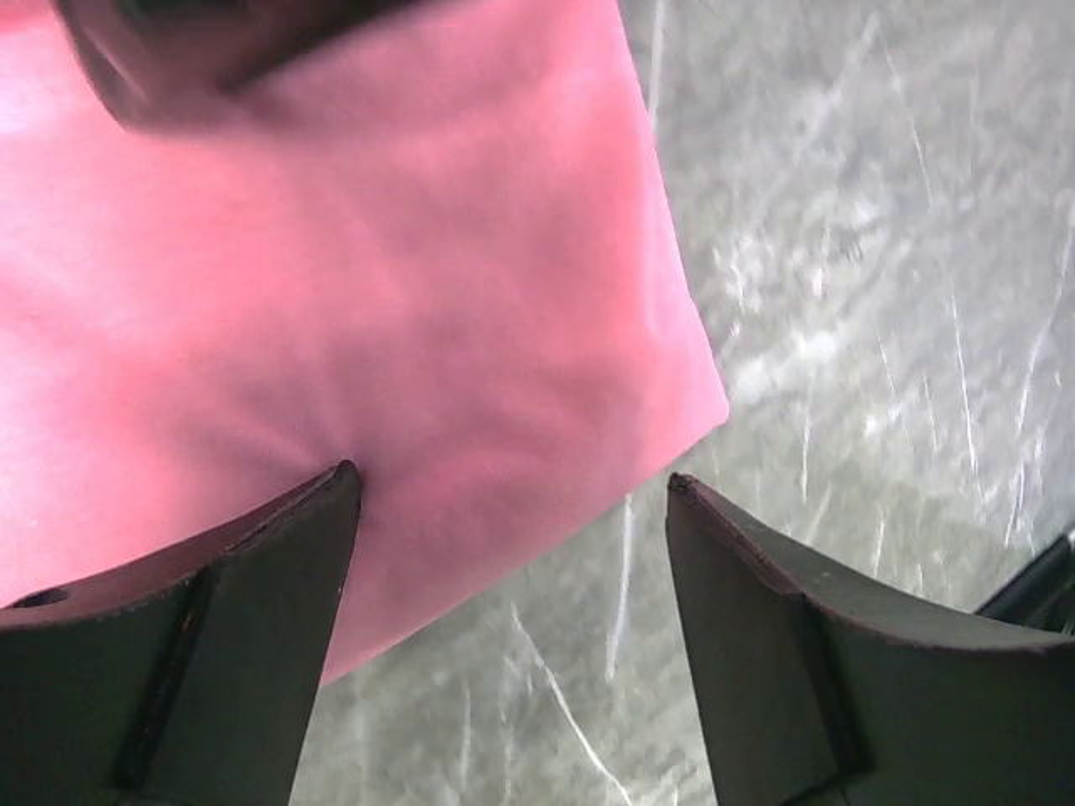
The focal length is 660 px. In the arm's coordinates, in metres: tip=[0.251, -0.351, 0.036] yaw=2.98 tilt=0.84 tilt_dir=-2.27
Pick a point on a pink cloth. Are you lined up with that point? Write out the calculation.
Pink cloth: at (405, 269)
Spot straight below the gripper: (470, 462)
Offset right in the picture ≈ -0.016 m
Offset up in the picture ≈ 0.048 m
Picture right, in the arm's axes = (cos(yaw), sin(yaw)) = (cos(2.98), sin(2.98)) = (-0.987, 0.161)
Picture up, in the arm's axes = (-sin(yaw), cos(yaw)) = (-0.161, -0.987)
Move = offset right × picture right + offset up × picture up = -0.016 × (-0.987, 0.161) + 0.048 × (-0.161, -0.987) = (0.008, -0.050) m
Target = tip + move = (0.251, -0.351) + (0.008, -0.050) = (0.259, -0.401) m
Distance to move = √(0.008² + (-0.050)²) = 0.051 m
Lined up (within 0.02 m)? 0.051 ≥ 0.02, so no
